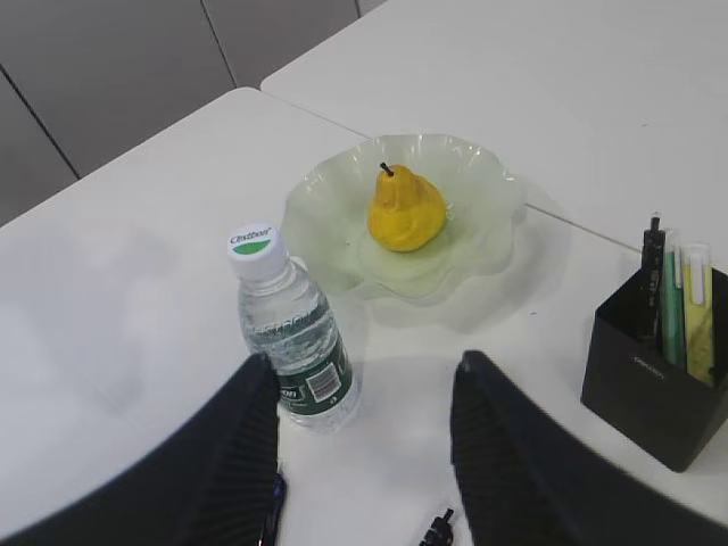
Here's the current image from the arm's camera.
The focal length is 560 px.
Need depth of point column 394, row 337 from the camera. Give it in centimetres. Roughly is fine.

47 centimetres

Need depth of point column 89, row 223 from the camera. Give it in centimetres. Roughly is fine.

68 centimetres

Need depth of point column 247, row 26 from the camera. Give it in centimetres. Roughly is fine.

134 centimetres

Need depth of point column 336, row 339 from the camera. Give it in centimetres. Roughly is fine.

37 centimetres

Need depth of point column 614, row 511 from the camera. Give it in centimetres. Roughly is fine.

6 centimetres

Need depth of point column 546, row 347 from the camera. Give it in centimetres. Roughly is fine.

43 centimetres

